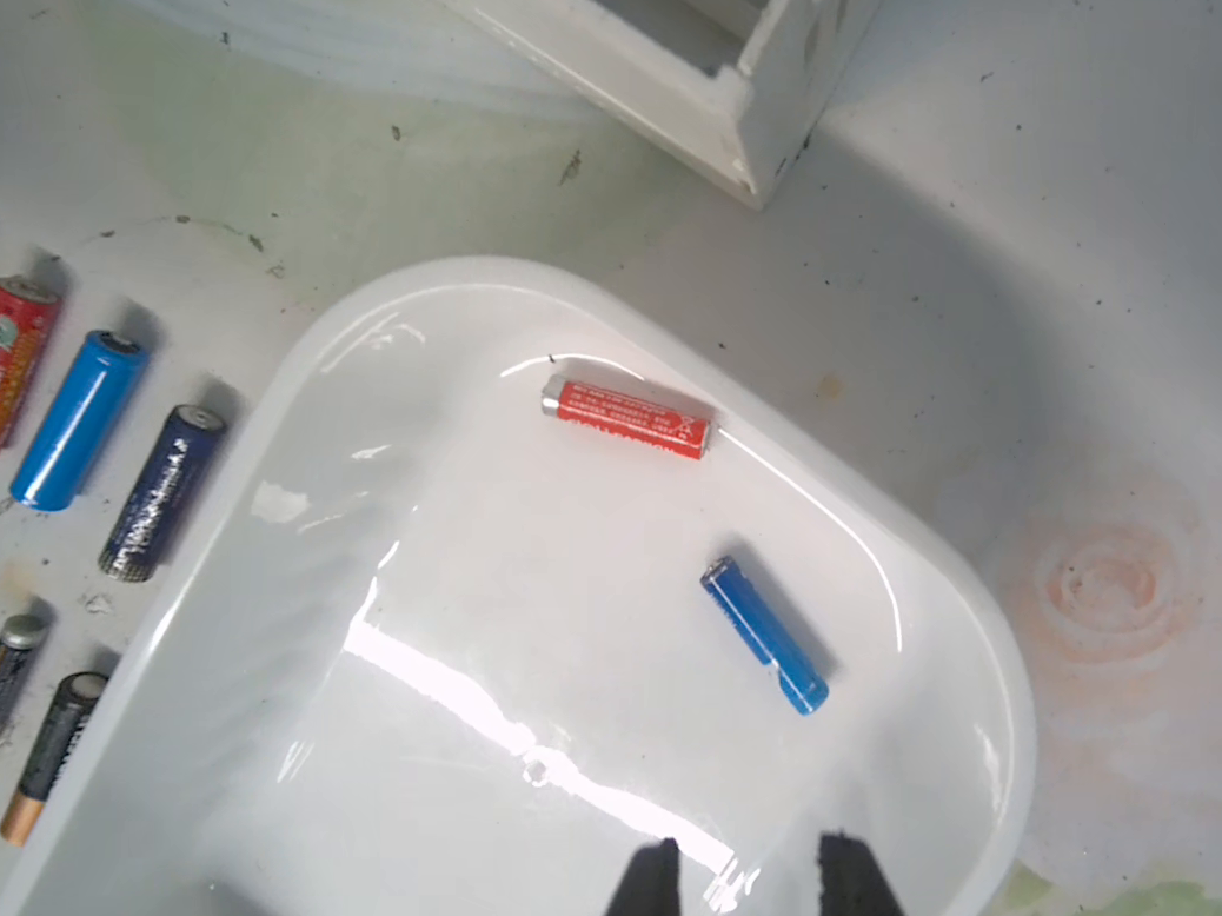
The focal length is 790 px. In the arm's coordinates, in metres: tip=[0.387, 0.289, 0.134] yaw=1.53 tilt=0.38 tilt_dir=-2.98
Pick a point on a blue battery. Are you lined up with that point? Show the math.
Blue battery: pixel (103, 374)
Where the gripper would land: (762, 574)
Offset right in the picture ~ -0.179 m
Offset up in the picture ~ 0.048 m
Picture right, in the arm's axes = (cos(yaw), sin(yaw)) = (cos(1.53), sin(1.53)) = (0.041, 0.999)
Picture up, in the arm's axes = (-sin(yaw), cos(yaw)) = (-0.999, 0.041)
Move = offset right * picture right + offset up * picture up = -0.179 * (0.041, 0.999) + 0.048 * (-0.999, 0.041) = (-0.055, -0.177) m
New position = tip + move = (0.387, 0.289) + (-0.055, -0.177) = (0.332, 0.112) m
Distance to move = sqrt((-0.055)**2 + (-0.177)**2) = 0.185 m
Lined up (within 0.02 m)? 0.185 >= 0.02, so no
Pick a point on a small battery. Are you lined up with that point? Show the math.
Small battery: pixel (190, 438)
Where the gripper would land: (762, 574)
Offset right in the picture ~ -0.157 m
Offset up in the picture ~ 0.032 m
Picture right, in the arm's axes = (cos(yaw), sin(yaw)) = (cos(1.53), sin(1.53)) = (0.041, 0.999)
Picture up, in the arm's axes = (-sin(yaw), cos(yaw)) = (-0.999, 0.041)
Move = offset right * picture right + offset up * picture up = -0.157 * (0.041, 0.999) + 0.032 * (-0.999, 0.041) = (-0.038, -0.156) m
New position = tip + move = (0.387, 0.289) + (-0.038, -0.156) = (0.349, 0.133) m
Distance to move = sqrt((-0.038)**2 + (-0.156)**2) = 0.161 m
Lined up (within 0.02 m)? 0.161 >= 0.02, so no
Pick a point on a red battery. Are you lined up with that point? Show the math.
Red battery: pixel (25, 305)
Where the gripper would land: (762, 574)
Offset right in the picture ~ -0.202 m
Offset up in the picture ~ 0.065 m
Picture right, in the arm's axes = (cos(yaw), sin(yaw)) = (cos(1.53), sin(1.53)) = (0.041, 0.999)
Picture up, in the arm's axes = (-sin(yaw), cos(yaw)) = (-0.999, 0.041)
Move = offset right * picture right + offset up * picture up = -0.202 * (0.041, 0.999) + 0.065 * (-0.999, 0.041) = (-0.073, -0.199) m
New position = tip + move = (0.387, 0.289) + (-0.073, -0.199) = (0.314, 0.090) m
Distance to move = sqrt((-0.073)**2 + (-0.199)**2) = 0.212 m
Lined up (within 0.02 m)? 0.212 >= 0.02, so no
